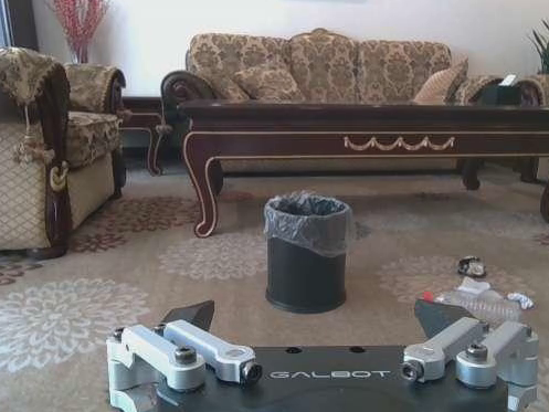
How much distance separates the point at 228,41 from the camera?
10.554 feet

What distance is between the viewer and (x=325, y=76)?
3.310m

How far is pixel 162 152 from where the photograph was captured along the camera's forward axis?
3.124m

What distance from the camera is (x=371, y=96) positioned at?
3.134 metres

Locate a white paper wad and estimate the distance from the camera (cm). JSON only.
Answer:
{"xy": [519, 300], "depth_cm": 116.4}

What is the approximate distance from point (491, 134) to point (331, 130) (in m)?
0.657

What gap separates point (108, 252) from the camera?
155.4 cm

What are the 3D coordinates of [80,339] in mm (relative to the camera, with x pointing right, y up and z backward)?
(-445, -307, -1013)

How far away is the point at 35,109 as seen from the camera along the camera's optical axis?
1.320m

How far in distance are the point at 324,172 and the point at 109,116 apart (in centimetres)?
141.6

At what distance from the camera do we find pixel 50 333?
104.0 cm

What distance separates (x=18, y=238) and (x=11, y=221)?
0.056 meters

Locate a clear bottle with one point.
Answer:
(475,305)

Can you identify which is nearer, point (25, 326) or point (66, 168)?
point (25, 326)

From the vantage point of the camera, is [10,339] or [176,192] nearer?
[10,339]

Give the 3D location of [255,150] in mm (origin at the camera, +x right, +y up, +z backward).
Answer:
(-68, 208, -1651)

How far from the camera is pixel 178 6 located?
3390mm

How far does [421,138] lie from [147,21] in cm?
258.1

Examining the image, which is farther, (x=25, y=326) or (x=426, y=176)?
(x=426, y=176)
